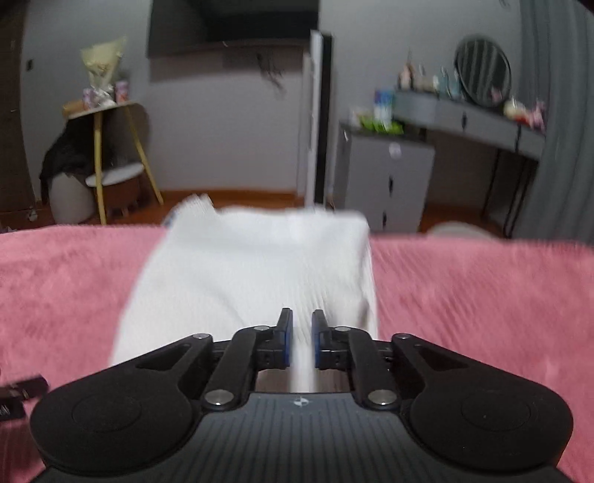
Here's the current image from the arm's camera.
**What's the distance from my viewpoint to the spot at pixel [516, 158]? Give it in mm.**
The depth is 1321 millimetres.

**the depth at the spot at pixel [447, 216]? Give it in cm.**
The camera is 165.8 centimetres from the spot at pixel [447, 216].

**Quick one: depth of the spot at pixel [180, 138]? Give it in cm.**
147.9 centimetres from the camera.

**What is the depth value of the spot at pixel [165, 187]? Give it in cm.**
The camera is 163.8 centimetres from the spot at pixel [165, 187].

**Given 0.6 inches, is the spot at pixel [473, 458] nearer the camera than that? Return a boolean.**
False

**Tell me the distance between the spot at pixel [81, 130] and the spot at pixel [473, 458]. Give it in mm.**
It comes to 1939 millimetres.

